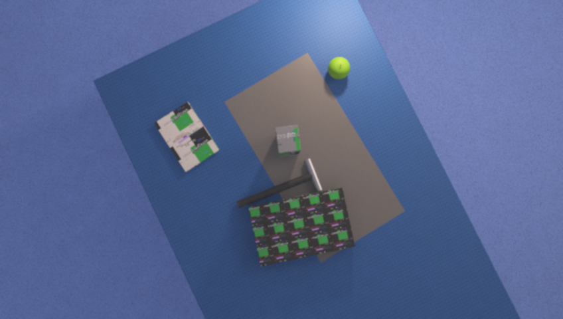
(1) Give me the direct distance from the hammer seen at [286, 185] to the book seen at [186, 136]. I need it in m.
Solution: 0.37
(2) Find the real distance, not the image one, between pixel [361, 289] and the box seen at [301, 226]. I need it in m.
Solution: 0.29
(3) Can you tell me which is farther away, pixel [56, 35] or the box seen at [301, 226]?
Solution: pixel [56, 35]
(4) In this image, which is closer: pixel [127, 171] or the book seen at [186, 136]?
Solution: book seen at [186, 136]
